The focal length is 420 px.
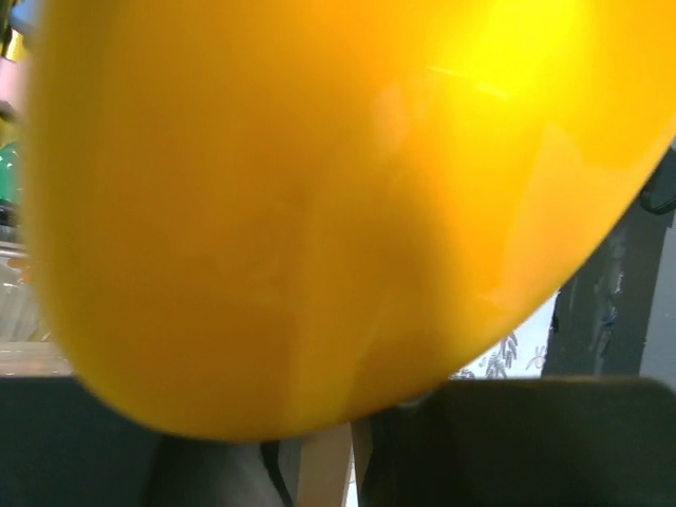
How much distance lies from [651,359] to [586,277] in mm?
121

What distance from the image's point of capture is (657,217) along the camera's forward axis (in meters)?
0.34

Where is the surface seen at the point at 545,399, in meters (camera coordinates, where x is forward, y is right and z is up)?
(0.033, 0.017, -0.011)

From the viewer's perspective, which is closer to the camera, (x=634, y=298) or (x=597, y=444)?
(x=597, y=444)

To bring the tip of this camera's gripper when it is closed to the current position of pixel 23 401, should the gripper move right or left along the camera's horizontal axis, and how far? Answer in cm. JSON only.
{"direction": "left", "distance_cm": 2.3}

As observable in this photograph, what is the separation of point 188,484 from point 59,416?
1.3 centimetres

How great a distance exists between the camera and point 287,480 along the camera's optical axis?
0.265 feet

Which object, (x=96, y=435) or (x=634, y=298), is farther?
(x=634, y=298)

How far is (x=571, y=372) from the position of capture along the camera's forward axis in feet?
1.00

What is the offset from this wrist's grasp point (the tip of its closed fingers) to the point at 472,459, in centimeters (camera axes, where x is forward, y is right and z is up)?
(-12.0, 1.2, 0.3)

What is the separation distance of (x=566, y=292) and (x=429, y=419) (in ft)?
1.01

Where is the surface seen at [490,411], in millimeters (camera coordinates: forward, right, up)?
(32, 13, -12)

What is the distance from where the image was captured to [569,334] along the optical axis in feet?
0.99

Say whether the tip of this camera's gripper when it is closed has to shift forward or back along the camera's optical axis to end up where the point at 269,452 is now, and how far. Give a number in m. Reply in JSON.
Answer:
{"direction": "back", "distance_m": 0.090}

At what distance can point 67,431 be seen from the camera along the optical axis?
3.1cm

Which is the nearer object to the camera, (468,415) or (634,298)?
(468,415)

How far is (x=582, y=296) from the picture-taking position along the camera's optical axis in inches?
12.03

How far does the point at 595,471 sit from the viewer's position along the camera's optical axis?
2.9 centimetres

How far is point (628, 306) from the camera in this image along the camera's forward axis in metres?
0.33

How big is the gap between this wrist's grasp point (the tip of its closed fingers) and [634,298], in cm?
31.3

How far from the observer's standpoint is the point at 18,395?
0.108 ft

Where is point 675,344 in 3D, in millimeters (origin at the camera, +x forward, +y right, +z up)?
(368, 311, -79)

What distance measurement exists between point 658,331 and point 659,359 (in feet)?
0.09

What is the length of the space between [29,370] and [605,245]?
1.201 feet
